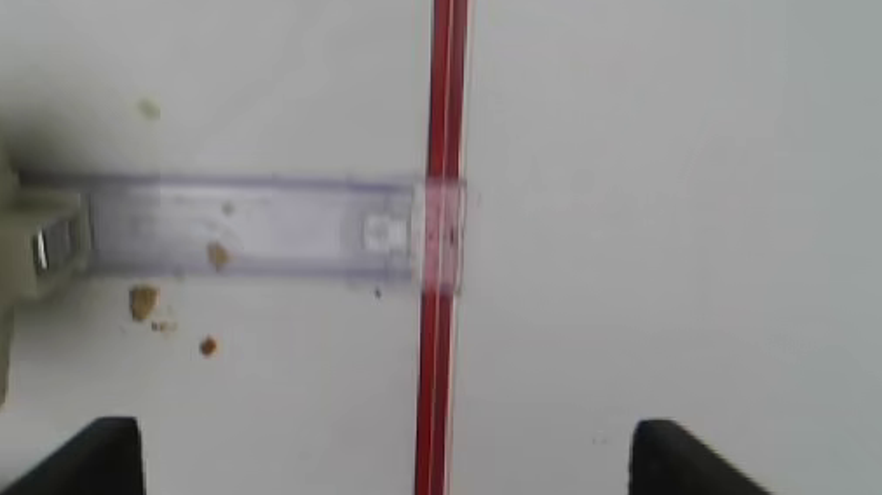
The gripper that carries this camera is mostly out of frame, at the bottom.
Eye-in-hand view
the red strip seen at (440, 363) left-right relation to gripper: Right
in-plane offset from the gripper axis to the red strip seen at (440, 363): 0.7 inches right / 2.6 inches down
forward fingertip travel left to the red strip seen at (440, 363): 6.0 inches
